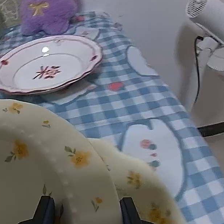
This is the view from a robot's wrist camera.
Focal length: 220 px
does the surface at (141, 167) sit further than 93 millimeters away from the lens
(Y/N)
Y.

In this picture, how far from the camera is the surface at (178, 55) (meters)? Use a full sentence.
From the viewpoint of this photo, the surface at (178, 55) is 0.782 meters away.

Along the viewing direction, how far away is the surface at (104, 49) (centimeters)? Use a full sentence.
The camera sees the surface at (104, 49) at a depth of 40.9 centimeters.

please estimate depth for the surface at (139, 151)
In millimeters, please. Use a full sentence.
The distance between the lens and the surface at (139, 151) is 231 millimeters.

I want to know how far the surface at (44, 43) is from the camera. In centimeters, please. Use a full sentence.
From the lens, the surface at (44, 43) is about 38.8 centimeters away.

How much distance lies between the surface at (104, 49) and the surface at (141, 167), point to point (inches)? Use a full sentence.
The surface at (104, 49) and the surface at (141, 167) sit about 11.3 inches from each other.

